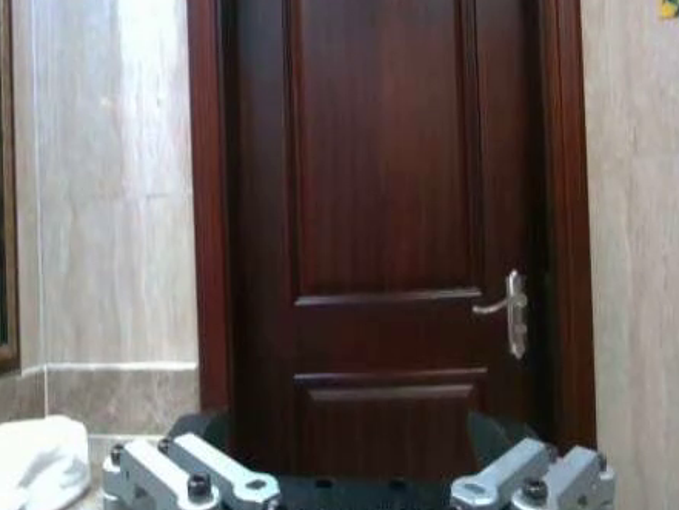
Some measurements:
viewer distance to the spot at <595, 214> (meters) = 1.053
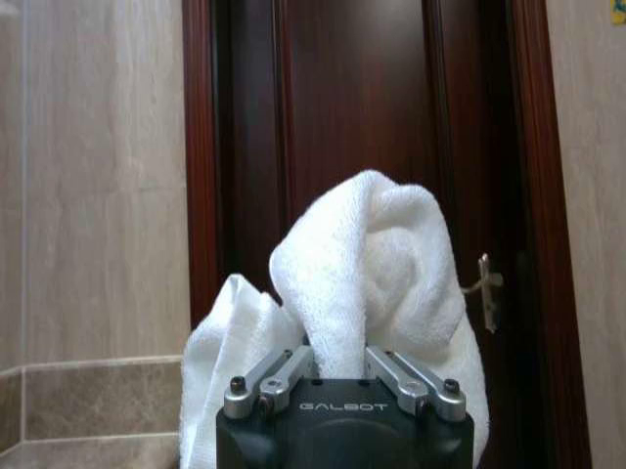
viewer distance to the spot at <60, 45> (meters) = 0.777
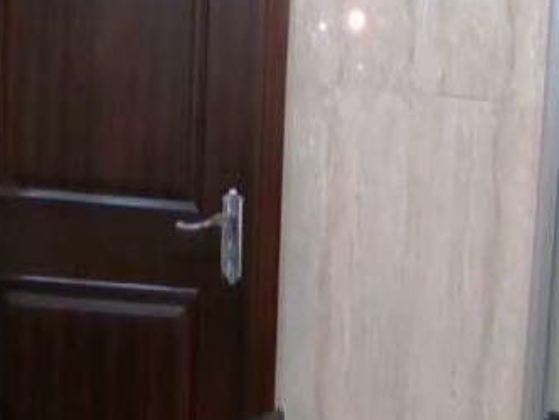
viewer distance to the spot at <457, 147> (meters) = 1.064
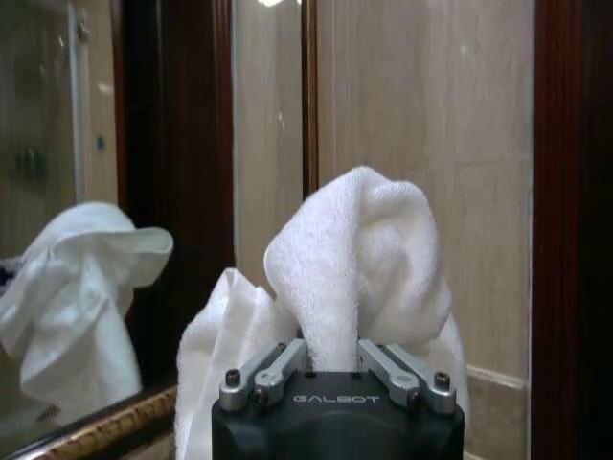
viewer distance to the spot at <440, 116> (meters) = 0.617
